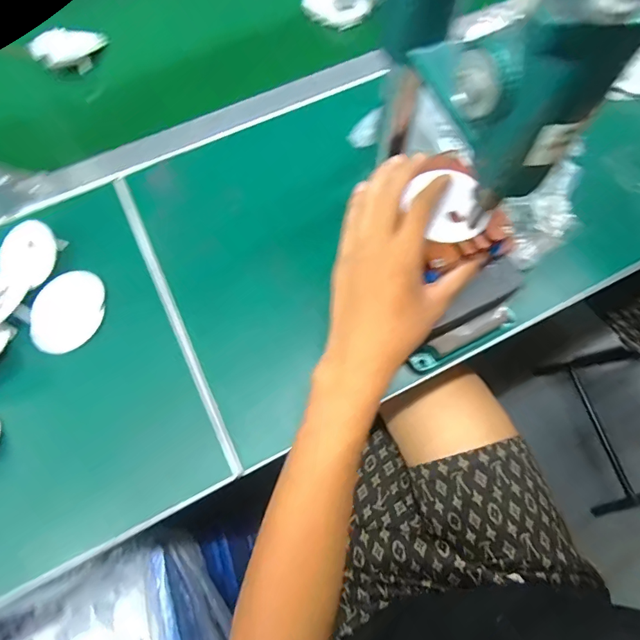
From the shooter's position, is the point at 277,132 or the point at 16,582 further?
the point at 277,132

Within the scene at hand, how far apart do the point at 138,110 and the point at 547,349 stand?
40.39 inches

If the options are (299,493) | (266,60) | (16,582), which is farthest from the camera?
(266,60)

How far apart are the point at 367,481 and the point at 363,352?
24.2 centimetres

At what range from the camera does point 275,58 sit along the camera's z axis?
643 mm

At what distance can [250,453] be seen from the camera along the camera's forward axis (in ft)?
1.18

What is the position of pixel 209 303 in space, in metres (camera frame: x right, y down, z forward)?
(-0.109, -0.016, 0.408)

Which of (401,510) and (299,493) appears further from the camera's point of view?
(401,510)

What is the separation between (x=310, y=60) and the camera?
63.5cm

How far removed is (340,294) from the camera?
1.006 feet

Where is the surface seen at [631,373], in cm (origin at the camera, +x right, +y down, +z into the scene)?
(78.0, 13.3, 103.3)

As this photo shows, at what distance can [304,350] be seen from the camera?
422 millimetres

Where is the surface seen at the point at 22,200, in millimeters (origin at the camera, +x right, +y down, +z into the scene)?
(-312, -125, 433)

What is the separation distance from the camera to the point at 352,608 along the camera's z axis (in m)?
0.41

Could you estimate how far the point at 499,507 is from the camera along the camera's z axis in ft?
1.37

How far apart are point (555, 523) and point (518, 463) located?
68 mm

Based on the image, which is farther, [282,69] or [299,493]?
[282,69]

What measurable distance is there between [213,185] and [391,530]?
0.41 meters

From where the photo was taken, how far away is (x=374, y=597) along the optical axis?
0.41 m

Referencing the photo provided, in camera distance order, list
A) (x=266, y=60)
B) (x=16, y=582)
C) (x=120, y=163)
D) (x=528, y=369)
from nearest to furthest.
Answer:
(x=16, y=582), (x=120, y=163), (x=266, y=60), (x=528, y=369)

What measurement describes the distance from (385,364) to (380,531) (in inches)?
9.21

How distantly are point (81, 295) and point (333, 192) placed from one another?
26.6 centimetres

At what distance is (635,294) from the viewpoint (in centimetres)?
67.4
